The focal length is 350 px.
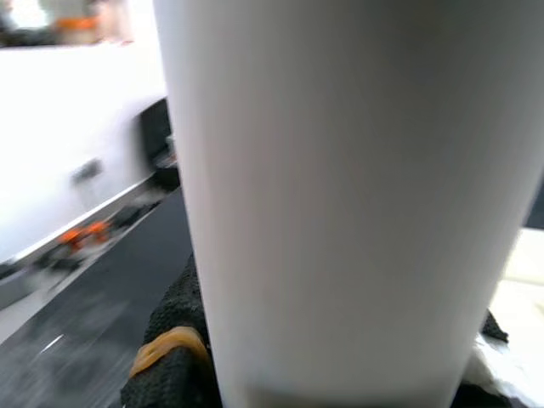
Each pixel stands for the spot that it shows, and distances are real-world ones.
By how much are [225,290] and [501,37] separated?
0.171ft

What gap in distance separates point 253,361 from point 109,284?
28.2 centimetres

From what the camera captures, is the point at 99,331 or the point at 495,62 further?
the point at 99,331

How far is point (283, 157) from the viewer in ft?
0.150

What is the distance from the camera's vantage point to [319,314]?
0.176 ft

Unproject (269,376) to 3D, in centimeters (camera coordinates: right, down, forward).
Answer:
(-0.1, 3.3, 6.2)

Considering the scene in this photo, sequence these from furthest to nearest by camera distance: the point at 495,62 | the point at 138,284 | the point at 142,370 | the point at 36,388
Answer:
the point at 138,284
the point at 36,388
the point at 142,370
the point at 495,62

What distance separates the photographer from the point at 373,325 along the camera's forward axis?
0.054m

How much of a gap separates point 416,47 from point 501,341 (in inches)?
2.47

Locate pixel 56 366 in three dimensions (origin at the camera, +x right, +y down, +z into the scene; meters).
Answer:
(-0.148, 0.114, 0.230)

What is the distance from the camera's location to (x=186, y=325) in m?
0.067

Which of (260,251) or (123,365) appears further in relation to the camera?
(123,365)

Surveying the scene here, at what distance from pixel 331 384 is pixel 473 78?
5.4cm

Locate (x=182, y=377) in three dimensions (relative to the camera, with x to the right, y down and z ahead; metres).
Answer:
(-0.017, 0.033, 0.062)

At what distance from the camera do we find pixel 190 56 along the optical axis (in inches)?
1.86

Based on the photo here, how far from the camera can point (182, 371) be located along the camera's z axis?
0.205ft

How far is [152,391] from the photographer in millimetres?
61

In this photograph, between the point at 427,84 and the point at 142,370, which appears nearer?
the point at 427,84

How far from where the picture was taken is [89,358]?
0.776 ft

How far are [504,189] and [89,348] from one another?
27.8 cm

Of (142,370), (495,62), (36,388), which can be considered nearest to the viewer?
(495,62)

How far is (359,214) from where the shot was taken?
4.7 centimetres
